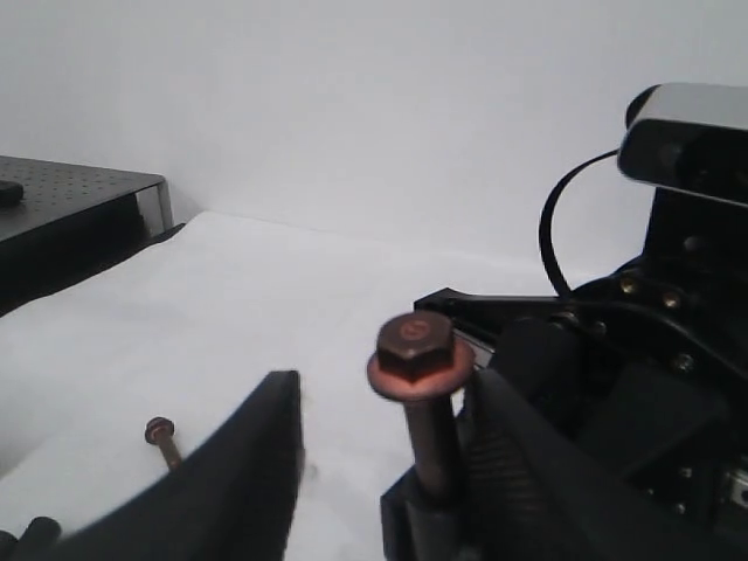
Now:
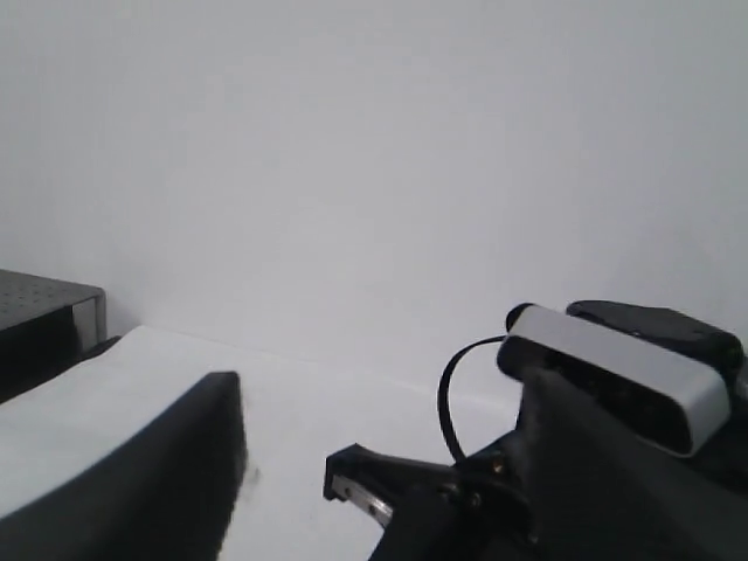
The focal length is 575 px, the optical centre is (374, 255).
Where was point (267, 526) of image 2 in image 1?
[345, 390]
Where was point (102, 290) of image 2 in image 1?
[163, 178]
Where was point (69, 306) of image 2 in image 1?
[133, 194]
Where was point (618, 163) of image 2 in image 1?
out of view
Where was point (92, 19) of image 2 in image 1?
out of view
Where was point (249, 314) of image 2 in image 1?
[311, 194]
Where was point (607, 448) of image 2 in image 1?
on the gripper
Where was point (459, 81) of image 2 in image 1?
out of view
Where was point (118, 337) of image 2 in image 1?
[183, 223]
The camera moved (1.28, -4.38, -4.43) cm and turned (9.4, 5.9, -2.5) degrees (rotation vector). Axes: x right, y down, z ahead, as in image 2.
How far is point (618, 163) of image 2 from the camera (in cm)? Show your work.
Match in image 1: out of view, so can't triangulate
Depth ≈ 61.0 cm
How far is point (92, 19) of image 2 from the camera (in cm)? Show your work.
Match in image 1: out of view, so can't triangulate
Depth ≈ 73.9 cm
